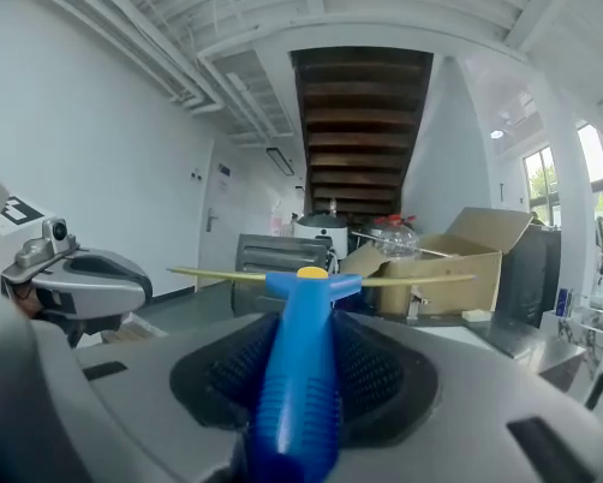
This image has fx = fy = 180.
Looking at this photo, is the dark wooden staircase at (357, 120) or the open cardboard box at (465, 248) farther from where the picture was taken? dark wooden staircase
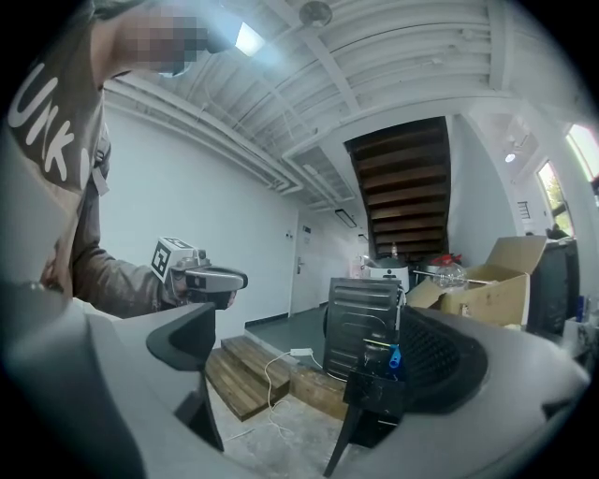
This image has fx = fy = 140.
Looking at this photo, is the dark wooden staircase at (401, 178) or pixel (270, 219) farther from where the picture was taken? pixel (270, 219)
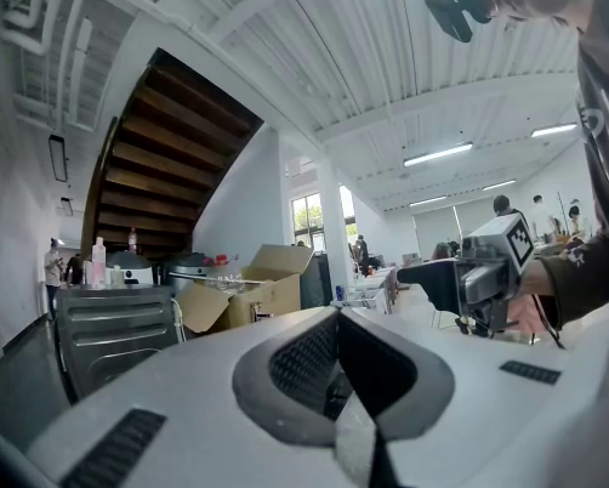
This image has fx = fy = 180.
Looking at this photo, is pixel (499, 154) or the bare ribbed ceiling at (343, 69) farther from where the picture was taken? pixel (499, 154)
